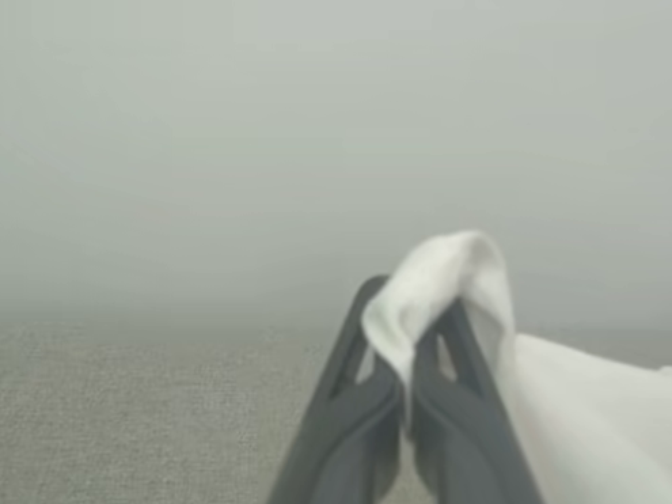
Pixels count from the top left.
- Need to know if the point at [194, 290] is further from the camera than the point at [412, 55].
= yep
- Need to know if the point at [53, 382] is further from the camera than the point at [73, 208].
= nope
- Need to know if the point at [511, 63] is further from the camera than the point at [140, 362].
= yep
